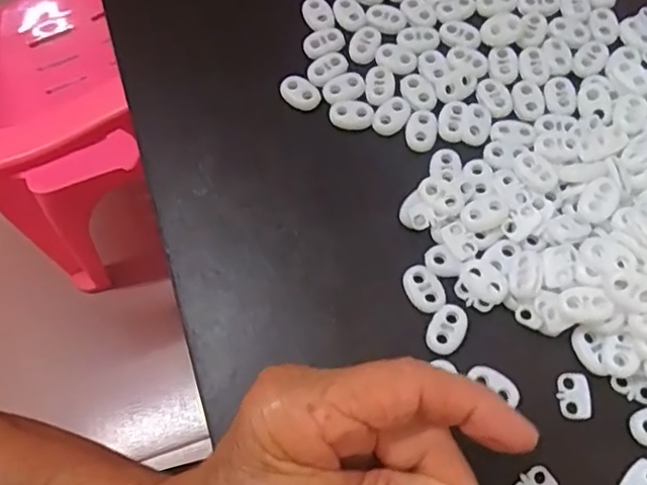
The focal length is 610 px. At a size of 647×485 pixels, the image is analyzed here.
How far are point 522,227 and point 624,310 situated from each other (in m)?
0.055

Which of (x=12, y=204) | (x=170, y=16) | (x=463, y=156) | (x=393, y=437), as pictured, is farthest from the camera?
(x=12, y=204)

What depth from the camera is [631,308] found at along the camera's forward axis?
248mm

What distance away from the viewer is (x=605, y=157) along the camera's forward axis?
0.287m

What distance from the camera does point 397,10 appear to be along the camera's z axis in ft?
1.099

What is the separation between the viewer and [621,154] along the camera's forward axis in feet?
0.940

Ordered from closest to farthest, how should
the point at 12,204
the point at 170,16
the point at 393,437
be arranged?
the point at 393,437
the point at 170,16
the point at 12,204

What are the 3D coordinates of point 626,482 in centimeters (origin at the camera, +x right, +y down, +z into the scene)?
(12.0, 9.5, 24.4)

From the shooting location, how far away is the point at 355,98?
1.037 ft

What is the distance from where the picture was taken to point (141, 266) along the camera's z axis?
109.2 centimetres

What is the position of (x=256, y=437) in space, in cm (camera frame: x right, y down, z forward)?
(-2.0, 5.8, 18.4)

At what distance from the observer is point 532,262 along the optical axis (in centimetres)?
26.5

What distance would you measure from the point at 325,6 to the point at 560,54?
127mm

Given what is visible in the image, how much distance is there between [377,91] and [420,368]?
17.0cm

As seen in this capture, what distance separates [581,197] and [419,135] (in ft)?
0.268

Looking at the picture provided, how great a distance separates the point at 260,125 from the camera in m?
0.334

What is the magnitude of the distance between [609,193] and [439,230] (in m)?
0.076

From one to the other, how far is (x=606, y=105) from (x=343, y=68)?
0.133m

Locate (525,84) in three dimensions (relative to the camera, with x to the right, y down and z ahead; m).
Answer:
(0.103, -0.081, 0.314)

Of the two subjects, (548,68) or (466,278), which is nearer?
(466,278)

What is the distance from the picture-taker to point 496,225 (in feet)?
0.916

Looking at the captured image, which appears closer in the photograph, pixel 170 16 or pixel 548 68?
pixel 548 68
